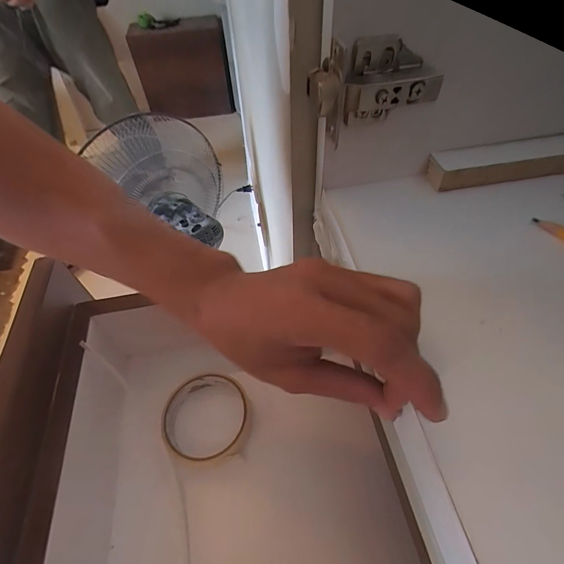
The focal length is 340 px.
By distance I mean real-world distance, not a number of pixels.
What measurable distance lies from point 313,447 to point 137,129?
26.43 inches

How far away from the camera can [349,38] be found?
20.2 centimetres

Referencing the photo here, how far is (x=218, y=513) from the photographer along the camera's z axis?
1.008 ft

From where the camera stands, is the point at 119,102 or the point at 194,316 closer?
the point at 194,316

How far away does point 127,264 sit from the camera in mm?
214

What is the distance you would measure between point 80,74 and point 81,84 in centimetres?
4.0

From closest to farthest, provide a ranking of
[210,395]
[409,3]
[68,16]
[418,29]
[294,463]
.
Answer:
[409,3] < [418,29] < [294,463] < [210,395] < [68,16]

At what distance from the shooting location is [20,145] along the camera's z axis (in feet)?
0.683

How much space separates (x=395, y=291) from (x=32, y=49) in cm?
122.5

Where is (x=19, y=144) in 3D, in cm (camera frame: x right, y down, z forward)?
(-16.3, -8.5, 20.8)

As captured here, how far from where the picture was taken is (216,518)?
0.305 metres

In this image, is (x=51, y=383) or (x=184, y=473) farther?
(x=184, y=473)

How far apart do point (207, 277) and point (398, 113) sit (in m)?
0.176

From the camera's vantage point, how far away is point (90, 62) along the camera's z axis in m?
1.019

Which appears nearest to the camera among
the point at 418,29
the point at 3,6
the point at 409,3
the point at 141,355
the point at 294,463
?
the point at 409,3

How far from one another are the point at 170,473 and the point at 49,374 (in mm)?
143

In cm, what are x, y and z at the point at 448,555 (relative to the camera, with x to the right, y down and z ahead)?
(8.5, 13.9, 17.1)

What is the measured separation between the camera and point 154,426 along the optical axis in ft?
1.077

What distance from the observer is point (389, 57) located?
218mm

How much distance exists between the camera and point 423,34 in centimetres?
22.8

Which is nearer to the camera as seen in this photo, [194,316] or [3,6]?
[194,316]

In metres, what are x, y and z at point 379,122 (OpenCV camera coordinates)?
(0.073, -0.120, 0.251)

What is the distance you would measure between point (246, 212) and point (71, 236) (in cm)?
93.5
